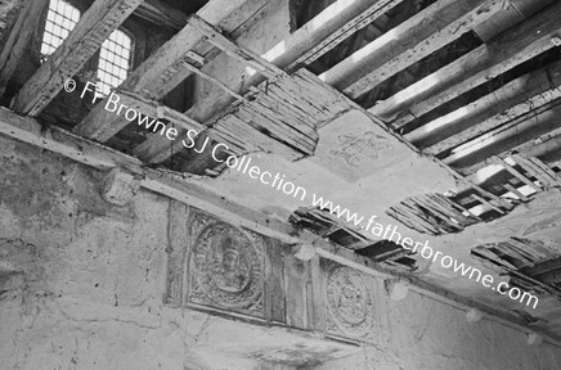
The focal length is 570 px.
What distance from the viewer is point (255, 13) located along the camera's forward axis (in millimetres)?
2477

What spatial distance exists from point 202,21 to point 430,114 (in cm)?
152

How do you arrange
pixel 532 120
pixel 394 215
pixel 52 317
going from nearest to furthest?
pixel 52 317 < pixel 532 120 < pixel 394 215

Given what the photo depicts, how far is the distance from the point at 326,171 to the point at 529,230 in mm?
1866

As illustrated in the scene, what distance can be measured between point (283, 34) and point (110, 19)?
2.45 feet

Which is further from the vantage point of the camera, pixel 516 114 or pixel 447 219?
pixel 447 219

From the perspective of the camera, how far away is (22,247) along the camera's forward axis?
271 cm

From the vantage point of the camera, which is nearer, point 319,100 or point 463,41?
point 319,100

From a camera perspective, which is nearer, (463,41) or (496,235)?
(463,41)

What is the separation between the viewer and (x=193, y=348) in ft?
11.6

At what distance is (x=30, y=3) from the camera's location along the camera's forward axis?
2523 millimetres

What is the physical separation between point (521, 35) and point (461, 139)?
0.71m

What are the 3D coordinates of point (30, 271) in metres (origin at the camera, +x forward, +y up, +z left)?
(2.68, -0.40, 1.16)

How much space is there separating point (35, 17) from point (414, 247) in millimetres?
2979

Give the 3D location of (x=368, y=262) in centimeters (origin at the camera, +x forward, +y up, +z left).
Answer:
(445, -61, -69)

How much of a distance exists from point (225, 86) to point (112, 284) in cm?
116

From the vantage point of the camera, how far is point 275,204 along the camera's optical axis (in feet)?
12.3

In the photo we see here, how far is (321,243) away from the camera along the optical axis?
4.14 metres

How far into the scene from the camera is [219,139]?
3182 millimetres

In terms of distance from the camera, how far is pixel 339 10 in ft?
8.07

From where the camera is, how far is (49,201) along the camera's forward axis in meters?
2.90

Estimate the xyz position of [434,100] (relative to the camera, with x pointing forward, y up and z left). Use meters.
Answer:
(2.92, 0.43, -0.79)

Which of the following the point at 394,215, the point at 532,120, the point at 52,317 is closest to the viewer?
the point at 52,317
